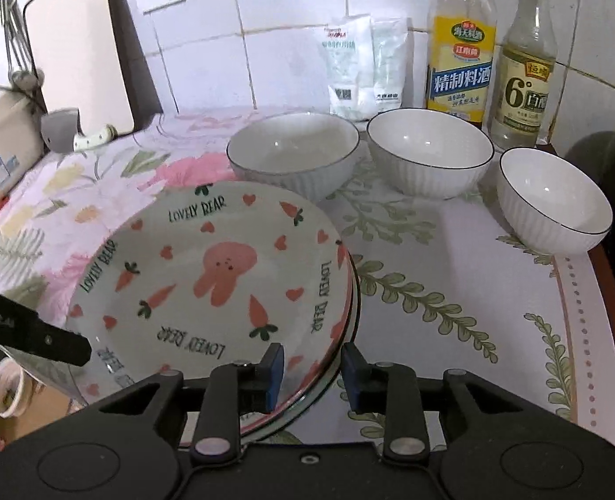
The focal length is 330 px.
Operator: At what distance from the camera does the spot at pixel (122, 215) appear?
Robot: ~33.5 centimeters.
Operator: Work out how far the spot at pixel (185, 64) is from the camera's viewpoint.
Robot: ~44.3 centimeters.
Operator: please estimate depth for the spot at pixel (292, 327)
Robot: ~19.2 centimeters.
